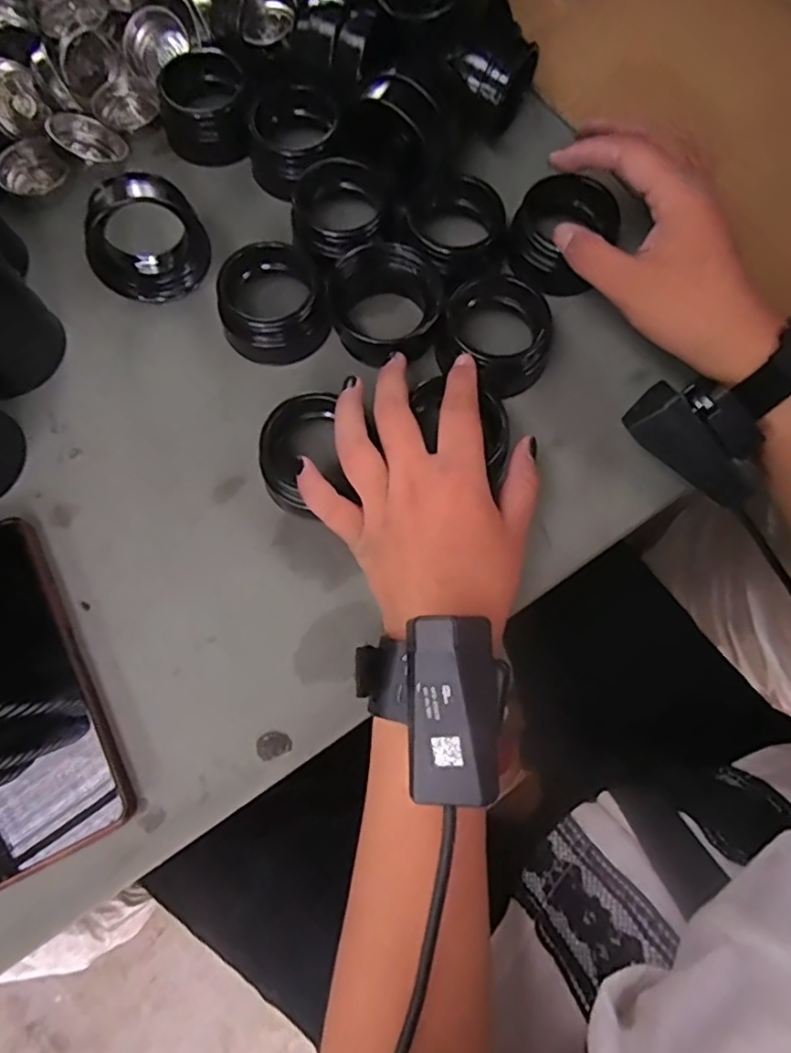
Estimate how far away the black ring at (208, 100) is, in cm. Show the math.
Edges: (205, 47), (205, 167)
True size ~ 7.7 cm
Size in the image = 167 - 47 = 120 px
Focal length ~ 620 px
Depth = focal length * true size / size in the image = 620 * 7.7 / 120 = 39.8 cm
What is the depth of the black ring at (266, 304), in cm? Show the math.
Edges: (271, 241), (271, 365)
True size ~ 7.0 cm
Size in the image = 365 - 241 = 124 px
Depth = focal length * true size / size in the image = 620 * 7.0 / 124 = 35.0 cm
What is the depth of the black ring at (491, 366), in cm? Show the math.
Edges: (532, 288), (486, 389)
True size ~ 6.3 cm
Size in the image = sqrt((532 - 486)**2 + (389 - 288)**2) = 111 px
Depth = focal length * true size / size in the image = 620 * 6.3 / 111 = 35.2 cm
